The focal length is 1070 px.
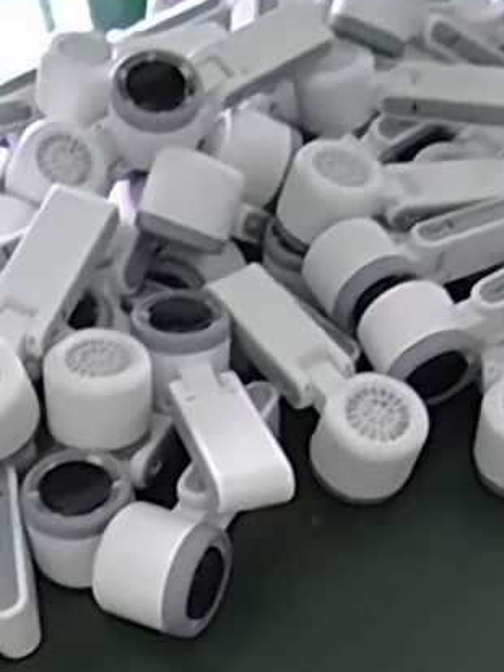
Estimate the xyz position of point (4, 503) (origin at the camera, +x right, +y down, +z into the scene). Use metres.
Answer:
(-0.131, 0.088, 0.556)

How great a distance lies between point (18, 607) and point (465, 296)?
0.307 m

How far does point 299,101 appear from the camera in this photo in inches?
30.74

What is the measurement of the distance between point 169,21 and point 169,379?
0.370 m

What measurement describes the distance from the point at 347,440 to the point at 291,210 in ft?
0.582

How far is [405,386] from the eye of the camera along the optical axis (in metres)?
0.596

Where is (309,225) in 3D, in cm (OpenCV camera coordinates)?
(3.6, -6.8, 68.0)

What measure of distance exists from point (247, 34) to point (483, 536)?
1.181ft

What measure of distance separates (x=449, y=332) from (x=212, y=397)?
0.141 m

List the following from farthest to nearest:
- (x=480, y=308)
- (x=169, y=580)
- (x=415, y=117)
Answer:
(x=415, y=117) → (x=480, y=308) → (x=169, y=580)

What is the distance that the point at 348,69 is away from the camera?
2.516ft

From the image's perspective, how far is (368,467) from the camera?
1.896 ft

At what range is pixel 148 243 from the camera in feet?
2.276

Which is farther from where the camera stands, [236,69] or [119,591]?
[236,69]

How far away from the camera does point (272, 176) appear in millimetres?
719

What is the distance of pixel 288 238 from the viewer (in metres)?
0.696

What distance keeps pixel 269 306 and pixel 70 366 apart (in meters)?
0.132

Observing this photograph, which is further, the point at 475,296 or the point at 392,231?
the point at 392,231

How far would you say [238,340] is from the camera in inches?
24.96

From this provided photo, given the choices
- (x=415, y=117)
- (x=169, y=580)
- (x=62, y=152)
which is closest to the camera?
(x=169, y=580)

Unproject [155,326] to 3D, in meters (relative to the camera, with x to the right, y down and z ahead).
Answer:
(-0.056, -0.005, 0.619)

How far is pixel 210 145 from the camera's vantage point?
28.99 inches

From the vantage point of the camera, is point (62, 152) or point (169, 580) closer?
point (169, 580)
